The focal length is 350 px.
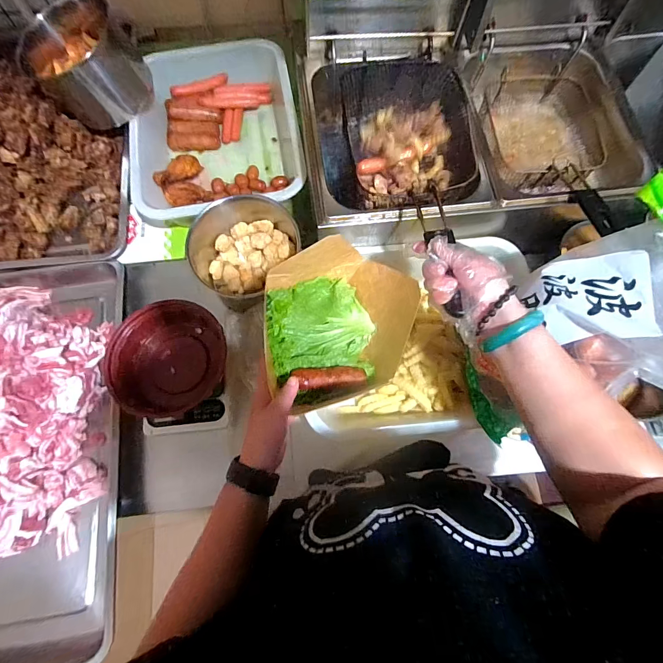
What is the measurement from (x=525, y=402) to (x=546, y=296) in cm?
13.4

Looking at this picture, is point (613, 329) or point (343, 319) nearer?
point (613, 329)

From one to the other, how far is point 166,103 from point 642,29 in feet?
3.347

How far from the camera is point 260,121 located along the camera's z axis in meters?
0.746

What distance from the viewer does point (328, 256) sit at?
1.508 ft

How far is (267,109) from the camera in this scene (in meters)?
0.749

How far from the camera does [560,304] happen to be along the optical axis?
15.44 inches

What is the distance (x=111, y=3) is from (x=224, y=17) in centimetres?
23.6

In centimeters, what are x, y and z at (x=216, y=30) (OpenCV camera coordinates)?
(-27.2, -71.3, 83.2)

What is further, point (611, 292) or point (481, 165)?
point (481, 165)

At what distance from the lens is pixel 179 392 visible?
1.835ft

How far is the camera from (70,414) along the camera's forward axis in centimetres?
53.8

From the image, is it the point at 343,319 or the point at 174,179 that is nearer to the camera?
the point at 343,319

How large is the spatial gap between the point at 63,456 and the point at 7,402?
118mm

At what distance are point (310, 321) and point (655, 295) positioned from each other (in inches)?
15.32

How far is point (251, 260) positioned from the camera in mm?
630

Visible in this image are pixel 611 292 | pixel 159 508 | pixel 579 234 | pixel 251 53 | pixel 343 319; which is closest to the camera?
pixel 611 292

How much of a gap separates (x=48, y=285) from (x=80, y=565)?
46.8 cm

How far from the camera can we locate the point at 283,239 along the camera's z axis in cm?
62.1

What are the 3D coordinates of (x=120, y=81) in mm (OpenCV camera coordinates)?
(-364, -433, 606)

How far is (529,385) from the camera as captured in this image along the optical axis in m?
0.349

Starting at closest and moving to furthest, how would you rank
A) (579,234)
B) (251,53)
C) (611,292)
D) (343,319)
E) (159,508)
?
(611,292) → (343,319) → (159,508) → (579,234) → (251,53)

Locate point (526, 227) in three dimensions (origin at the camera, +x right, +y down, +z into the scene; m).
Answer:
(0.337, -0.179, 0.605)
